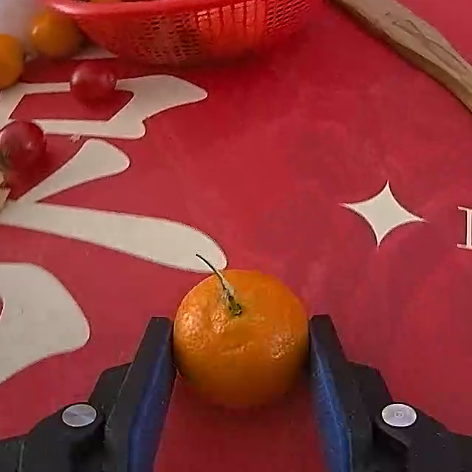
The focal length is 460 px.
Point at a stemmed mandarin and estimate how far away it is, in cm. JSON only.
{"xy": [241, 346], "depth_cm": 9.9}
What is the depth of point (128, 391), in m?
0.083
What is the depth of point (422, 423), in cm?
7.1
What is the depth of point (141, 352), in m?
0.097
